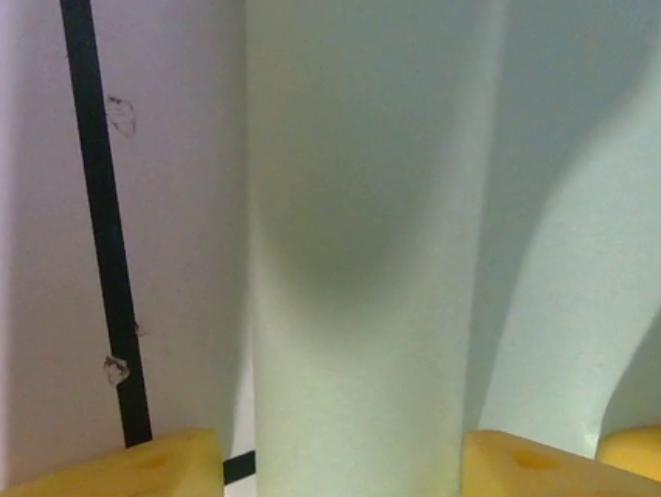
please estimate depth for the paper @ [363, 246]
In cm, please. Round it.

9 centimetres.

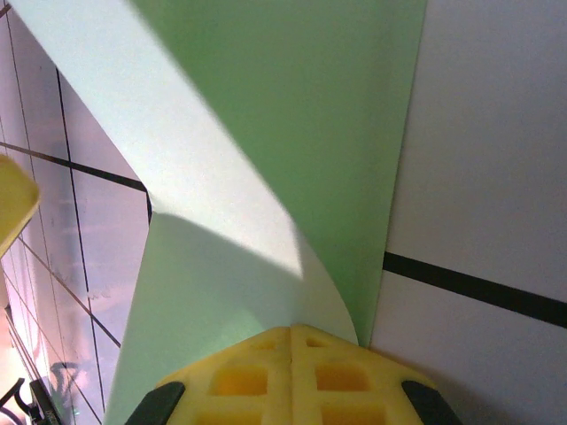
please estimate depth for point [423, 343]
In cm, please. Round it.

7 centimetres.

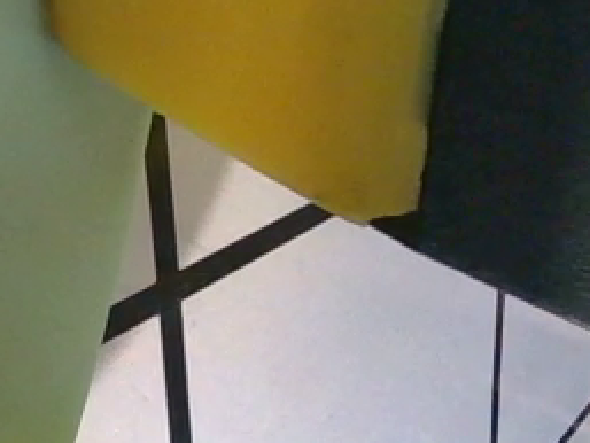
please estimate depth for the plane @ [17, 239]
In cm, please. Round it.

9 centimetres.

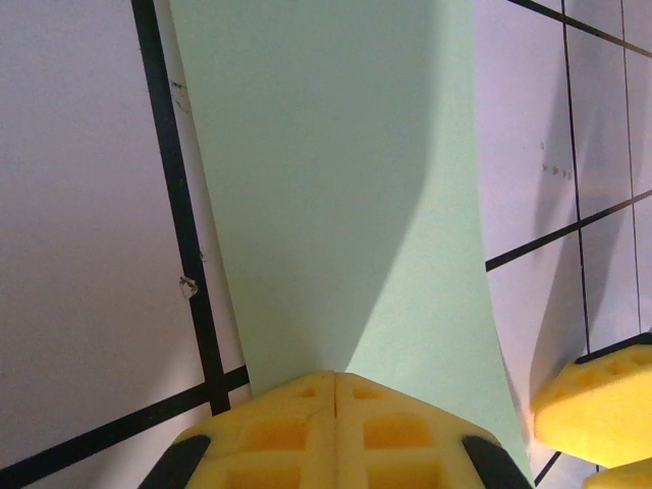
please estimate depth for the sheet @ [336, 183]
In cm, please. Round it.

10 centimetres.

